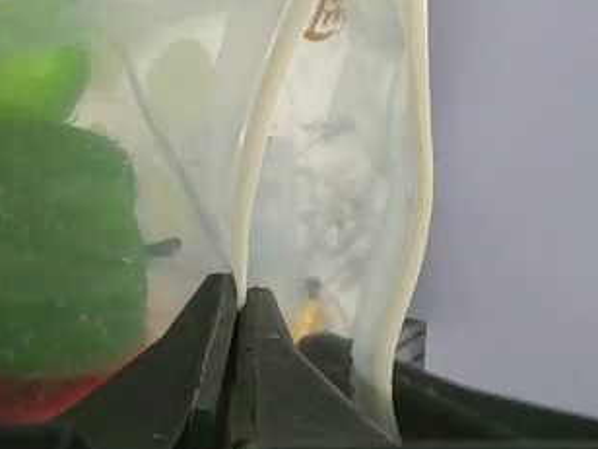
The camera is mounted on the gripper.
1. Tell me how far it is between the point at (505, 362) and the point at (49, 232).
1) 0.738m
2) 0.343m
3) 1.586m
1) 0.738m
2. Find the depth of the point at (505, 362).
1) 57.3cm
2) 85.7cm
2) 85.7cm
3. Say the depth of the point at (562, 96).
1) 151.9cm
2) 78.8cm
2) 78.8cm
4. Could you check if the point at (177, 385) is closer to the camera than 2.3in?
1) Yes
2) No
2) No
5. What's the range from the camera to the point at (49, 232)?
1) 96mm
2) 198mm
2) 198mm
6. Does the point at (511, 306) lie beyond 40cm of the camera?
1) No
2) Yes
2) Yes
